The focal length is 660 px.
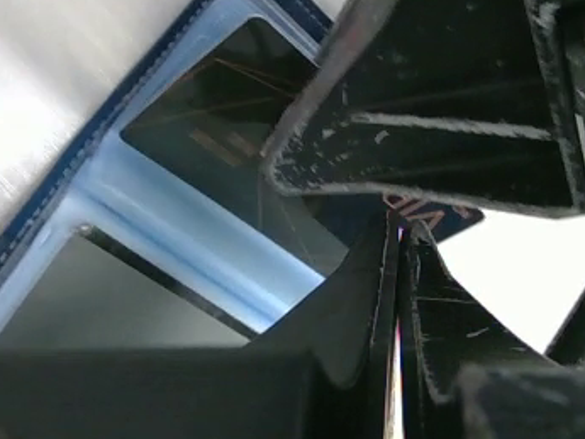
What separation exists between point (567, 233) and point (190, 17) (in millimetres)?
180

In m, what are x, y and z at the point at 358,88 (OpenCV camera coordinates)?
(0.014, -0.028, 0.140)

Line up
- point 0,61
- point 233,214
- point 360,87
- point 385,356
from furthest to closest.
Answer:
point 233,214 → point 0,61 → point 360,87 → point 385,356

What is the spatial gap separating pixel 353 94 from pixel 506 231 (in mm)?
134

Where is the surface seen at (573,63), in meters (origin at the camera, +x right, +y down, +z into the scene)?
(0.043, -0.024, 0.094)

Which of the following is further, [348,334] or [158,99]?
[158,99]

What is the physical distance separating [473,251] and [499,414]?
0.220m

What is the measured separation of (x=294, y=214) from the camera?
0.191 m

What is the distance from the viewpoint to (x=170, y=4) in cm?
17.9

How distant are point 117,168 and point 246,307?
5.3 cm

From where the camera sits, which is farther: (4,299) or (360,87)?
(4,299)

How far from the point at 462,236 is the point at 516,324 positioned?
48 mm

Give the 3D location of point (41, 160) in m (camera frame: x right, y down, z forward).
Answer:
(-0.060, -0.015, 0.169)

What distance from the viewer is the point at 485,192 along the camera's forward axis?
144 millimetres

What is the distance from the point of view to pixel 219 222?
0.190m

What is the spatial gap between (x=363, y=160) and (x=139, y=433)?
0.422ft

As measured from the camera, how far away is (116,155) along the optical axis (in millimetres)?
177

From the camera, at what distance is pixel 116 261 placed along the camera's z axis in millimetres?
179

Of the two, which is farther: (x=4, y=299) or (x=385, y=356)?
(x=4, y=299)

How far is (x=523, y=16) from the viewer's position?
11.3 cm

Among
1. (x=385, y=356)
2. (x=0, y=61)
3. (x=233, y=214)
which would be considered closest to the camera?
(x=385, y=356)

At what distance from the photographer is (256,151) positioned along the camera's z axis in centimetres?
17.9

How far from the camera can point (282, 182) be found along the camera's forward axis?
173 mm
